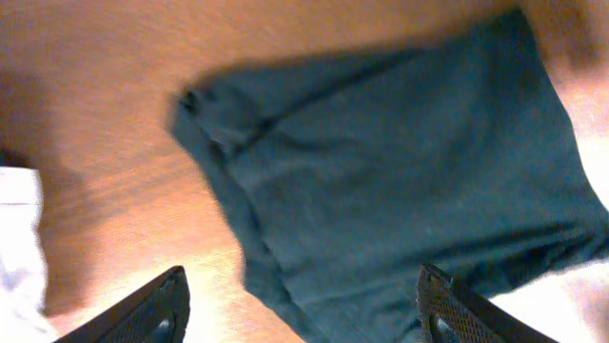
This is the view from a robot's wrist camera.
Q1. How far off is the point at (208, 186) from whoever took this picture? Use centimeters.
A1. 25.4 centimeters

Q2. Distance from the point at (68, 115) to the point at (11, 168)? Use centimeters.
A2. 5.3 centimeters

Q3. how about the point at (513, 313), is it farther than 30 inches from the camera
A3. No

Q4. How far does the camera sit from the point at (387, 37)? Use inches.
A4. 9.9 inches

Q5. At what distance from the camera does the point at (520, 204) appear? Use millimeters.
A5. 267 millimeters

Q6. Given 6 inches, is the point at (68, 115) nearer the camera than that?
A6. No

